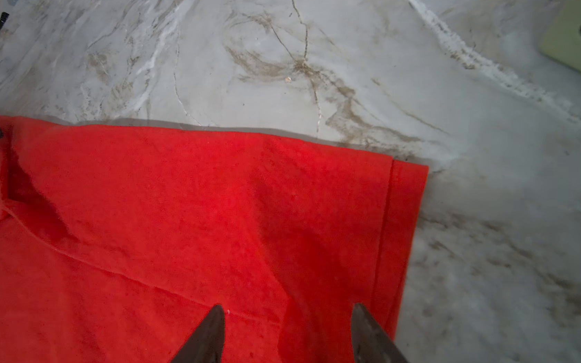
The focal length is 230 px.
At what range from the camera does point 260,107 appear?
0.613 ft

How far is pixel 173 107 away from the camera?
22.0 centimetres

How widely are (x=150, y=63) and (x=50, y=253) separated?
20.0 centimetres

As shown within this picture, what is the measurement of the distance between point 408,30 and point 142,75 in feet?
0.848

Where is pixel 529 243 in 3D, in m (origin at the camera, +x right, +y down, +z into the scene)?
(0.115, 0.028, 0.112)

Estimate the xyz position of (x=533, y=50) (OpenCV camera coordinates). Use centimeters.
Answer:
(14.0, -7.1, 13.6)

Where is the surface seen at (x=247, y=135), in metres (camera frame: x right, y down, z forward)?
(-0.033, -0.032, 0.175)

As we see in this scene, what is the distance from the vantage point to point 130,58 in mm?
268

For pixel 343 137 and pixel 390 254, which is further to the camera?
pixel 343 137

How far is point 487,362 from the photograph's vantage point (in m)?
0.105

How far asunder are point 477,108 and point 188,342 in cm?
17.8

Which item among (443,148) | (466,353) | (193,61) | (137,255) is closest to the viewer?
(466,353)

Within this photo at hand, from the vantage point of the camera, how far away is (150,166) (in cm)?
20.1

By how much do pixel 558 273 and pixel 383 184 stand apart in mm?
83

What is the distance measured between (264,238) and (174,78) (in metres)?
0.184

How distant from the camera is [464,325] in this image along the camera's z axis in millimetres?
111

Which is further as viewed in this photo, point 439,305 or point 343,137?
point 343,137

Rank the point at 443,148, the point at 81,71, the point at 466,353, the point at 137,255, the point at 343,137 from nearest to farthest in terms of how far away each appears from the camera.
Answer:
1. the point at 466,353
2. the point at 443,148
3. the point at 343,137
4. the point at 137,255
5. the point at 81,71

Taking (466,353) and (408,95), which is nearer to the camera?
(466,353)

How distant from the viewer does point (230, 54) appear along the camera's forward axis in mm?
216

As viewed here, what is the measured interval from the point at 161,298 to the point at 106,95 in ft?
0.751

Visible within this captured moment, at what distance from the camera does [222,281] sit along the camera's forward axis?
15.3 centimetres

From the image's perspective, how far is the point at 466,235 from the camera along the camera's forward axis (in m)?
0.121
